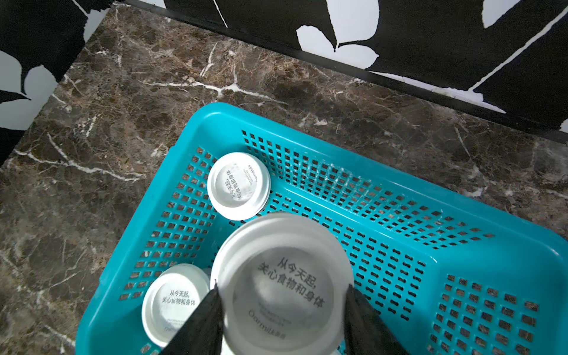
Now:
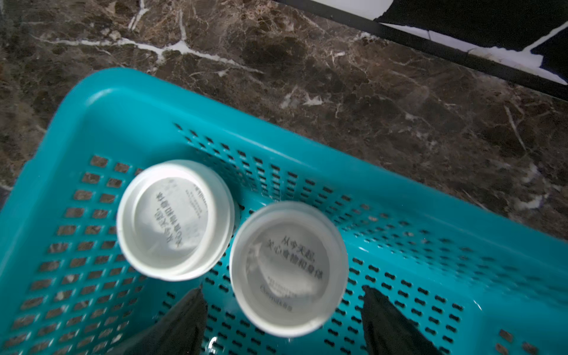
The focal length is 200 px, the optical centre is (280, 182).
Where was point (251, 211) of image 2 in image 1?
[277, 194]
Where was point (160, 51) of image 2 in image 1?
[219, 90]
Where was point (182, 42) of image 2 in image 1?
[234, 84]
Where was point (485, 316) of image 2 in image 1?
[439, 268]
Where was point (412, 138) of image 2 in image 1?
[389, 147]
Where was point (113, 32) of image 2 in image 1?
[190, 78]
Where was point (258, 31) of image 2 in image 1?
[285, 77]
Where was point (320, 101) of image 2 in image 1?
[326, 122]
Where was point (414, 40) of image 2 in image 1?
[393, 83]
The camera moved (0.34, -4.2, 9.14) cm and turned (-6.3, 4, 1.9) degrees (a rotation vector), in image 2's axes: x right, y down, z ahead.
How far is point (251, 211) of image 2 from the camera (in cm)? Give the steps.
Match in image 1: (277, 194)
Lens distortion: small
With the camera's turn undone = (277, 194) rotated by (6.3, -4, -1.9) degrees = (263, 172)
Shift in y = 172 − 211 = -39 px
Pixels from centre = 172 − 182 = -10 px
Depth = (focal length × move down − pixels from centre × move ahead) / shift = (200 × (-4.2) − (-10) × 9.14) / (-39) = (-840 − (-91.4)) / (-39) = -748.6 / (-39) = 19.2 cm
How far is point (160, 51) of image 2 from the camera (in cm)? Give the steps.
Match in image 1: (219, 90)
Lens distortion: small, but non-square pixels can throw off triangulation
Depth by eye ≈ 22.7 cm
